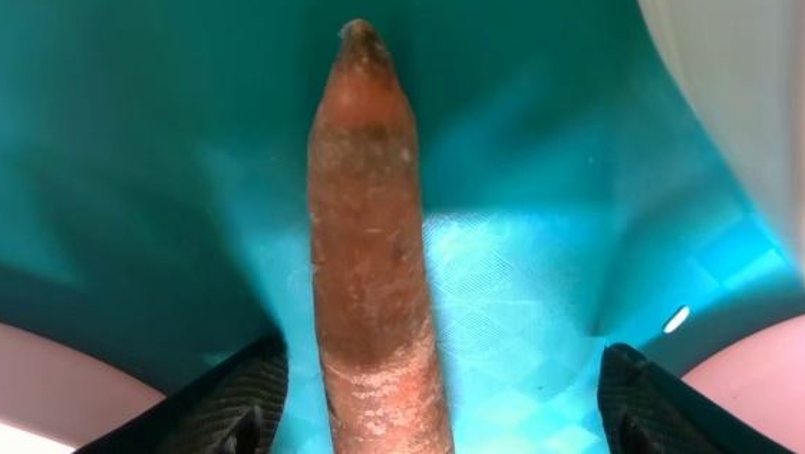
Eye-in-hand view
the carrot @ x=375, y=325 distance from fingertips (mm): 30
